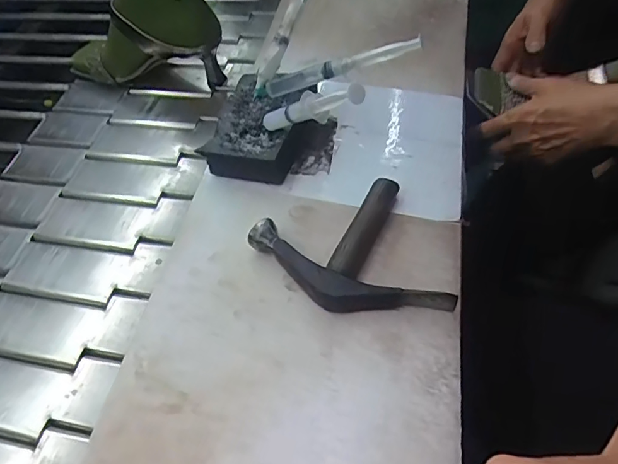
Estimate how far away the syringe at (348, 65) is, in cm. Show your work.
Edges: (264, 91), (420, 38)
Physical size ≈ 16.1 cm
Apparent size = sqrt((420 - 264)^2 + (91 - 38)^2) = 165 px
Focal length ≈ 470 px
Depth = focal length * physical size / apparent size = 470 * 16.1 / 165 = 45.9 cm
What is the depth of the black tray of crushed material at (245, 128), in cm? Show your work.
Edges: (300, 89), (250, 181)
Physical size ≈ 10.6 cm
Apparent size = sqrt((300 - 250)^2 + (181 - 89)^2) = 105 px
Depth = focal length * physical size / apparent size = 470 * 10.6 / 105 = 47.4 cm
